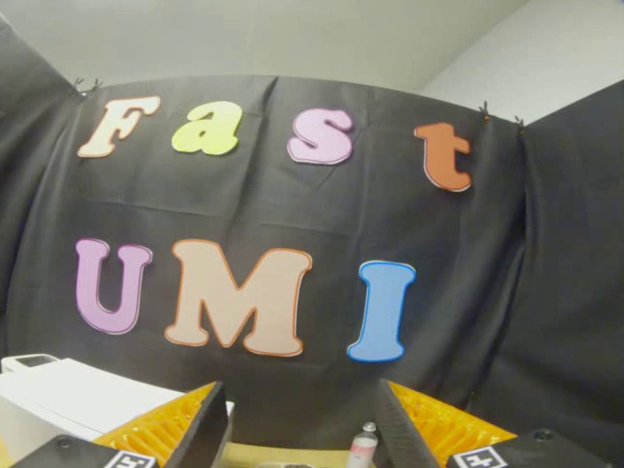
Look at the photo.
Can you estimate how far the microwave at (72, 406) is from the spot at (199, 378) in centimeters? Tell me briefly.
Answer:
Roughly 42.2 centimeters.
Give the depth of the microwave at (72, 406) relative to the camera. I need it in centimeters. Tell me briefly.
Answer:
About 30.8 centimeters from the camera.
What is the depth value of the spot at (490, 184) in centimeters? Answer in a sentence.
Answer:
The spot at (490, 184) sits about 88.0 centimeters away.
